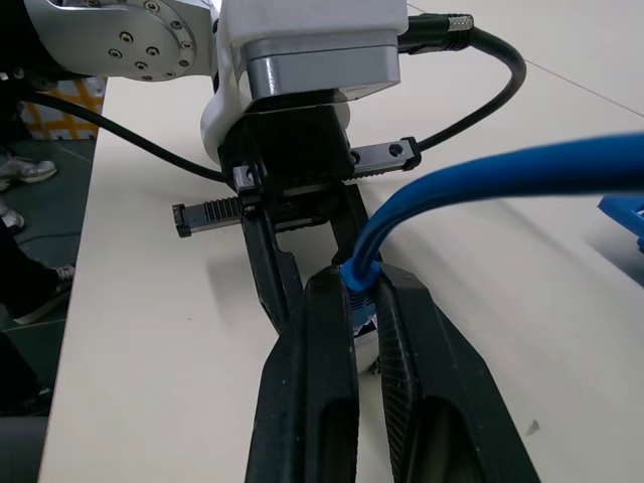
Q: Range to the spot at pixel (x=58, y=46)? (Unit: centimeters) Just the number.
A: 17.4
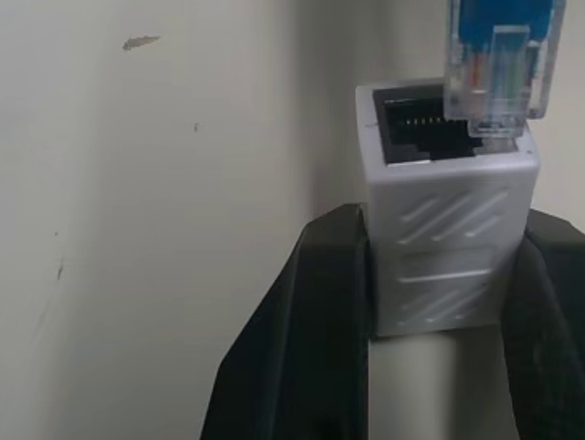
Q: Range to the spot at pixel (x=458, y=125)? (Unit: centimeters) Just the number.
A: 7.6
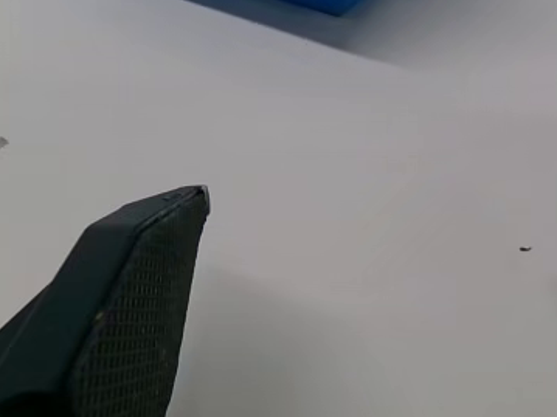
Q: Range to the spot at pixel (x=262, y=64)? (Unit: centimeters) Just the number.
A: 19.3
